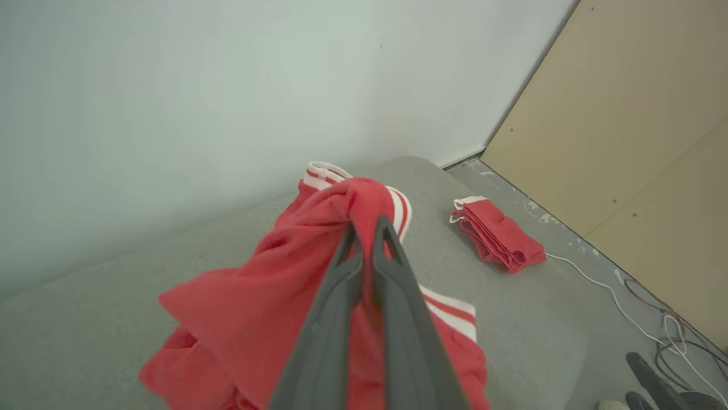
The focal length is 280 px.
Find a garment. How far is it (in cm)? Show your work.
Position in the image: (507, 246)
Edge pixels: (454, 201), (527, 265)
Span in pixels = √((527 - 454)² + (265 - 201)²) = 97 px
Physical span ≈ 16.0 cm
Distance = focal length · physical span / span in pixels = 280 · 16.0 / 97 = 46.2 cm
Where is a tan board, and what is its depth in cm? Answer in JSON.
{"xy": [623, 100], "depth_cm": 88.8}
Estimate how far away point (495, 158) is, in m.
1.291
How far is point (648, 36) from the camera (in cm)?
78.5
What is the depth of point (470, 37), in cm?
69.2
